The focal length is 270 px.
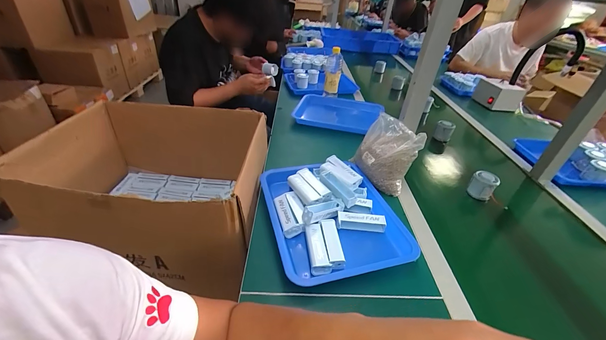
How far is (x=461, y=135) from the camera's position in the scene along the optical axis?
71.92 inches

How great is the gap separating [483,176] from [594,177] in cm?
39.1

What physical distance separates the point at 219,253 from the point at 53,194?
307 mm

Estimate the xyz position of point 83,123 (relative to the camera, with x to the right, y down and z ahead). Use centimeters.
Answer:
(-62.7, -13.4, 77.8)

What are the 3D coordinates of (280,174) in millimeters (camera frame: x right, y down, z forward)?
(-58, 12, 693)

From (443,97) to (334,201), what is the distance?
1.25 m

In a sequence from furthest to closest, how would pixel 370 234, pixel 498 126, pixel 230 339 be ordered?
pixel 498 126 > pixel 370 234 > pixel 230 339

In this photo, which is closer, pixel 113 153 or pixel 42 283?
pixel 42 283

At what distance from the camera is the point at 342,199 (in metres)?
0.60

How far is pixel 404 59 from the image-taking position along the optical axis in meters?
2.15

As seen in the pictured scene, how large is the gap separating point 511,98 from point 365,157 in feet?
3.28

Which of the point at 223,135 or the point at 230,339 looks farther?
the point at 223,135

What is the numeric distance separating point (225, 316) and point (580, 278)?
1.86 meters

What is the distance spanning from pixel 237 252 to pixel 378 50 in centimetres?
211.7

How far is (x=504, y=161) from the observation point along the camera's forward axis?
1635 mm

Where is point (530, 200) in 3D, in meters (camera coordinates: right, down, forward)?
(0.689, 0.091, 0.824)

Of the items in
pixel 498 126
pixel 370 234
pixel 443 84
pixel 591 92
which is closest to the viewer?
pixel 370 234

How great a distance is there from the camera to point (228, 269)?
56.9 cm

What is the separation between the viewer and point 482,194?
70.6 cm

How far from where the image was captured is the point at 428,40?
0.58m

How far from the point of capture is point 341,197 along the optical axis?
60.4cm

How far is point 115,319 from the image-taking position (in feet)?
0.73

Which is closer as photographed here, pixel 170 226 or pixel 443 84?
pixel 170 226
